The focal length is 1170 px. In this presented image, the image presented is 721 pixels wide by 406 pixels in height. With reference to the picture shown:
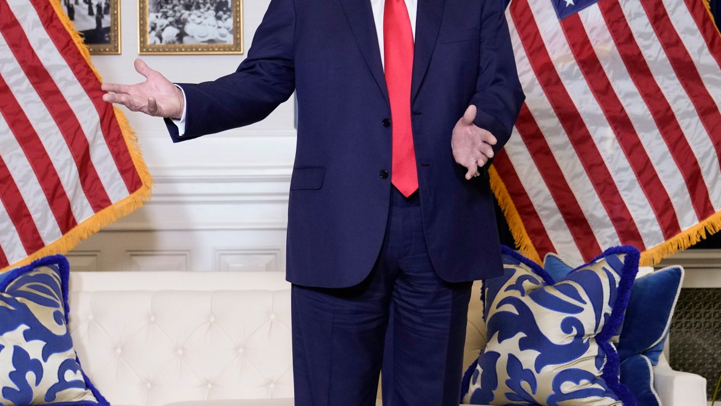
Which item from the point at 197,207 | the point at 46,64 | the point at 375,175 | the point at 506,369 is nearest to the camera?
the point at 375,175

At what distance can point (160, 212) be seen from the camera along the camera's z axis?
458cm

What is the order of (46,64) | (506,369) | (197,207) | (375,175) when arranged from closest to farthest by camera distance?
(375,175) → (506,369) → (46,64) → (197,207)

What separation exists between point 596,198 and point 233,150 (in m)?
1.51

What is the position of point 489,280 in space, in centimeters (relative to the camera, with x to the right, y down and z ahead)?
(35, 21, 318)

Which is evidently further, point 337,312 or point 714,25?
point 714,25

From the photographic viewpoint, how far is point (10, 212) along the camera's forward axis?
3.74 meters

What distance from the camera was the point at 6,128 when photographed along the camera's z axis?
147 inches

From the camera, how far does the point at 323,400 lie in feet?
8.22

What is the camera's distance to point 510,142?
12.7 ft

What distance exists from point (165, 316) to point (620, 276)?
132 cm

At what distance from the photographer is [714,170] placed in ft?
12.4

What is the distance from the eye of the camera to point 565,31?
385cm

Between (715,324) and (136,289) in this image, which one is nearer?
(136,289)

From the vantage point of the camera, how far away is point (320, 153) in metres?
2.45

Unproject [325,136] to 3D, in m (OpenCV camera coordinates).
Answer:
(-0.07, -0.14, 2.46)

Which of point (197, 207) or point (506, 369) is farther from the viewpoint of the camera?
point (197, 207)

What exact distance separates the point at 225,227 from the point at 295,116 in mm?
519

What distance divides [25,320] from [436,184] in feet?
4.36

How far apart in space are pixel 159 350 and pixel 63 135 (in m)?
0.80

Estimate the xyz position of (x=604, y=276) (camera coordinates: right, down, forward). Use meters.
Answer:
(0.67, 0.20, 3.19)

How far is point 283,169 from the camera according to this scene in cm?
456

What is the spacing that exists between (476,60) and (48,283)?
1463mm
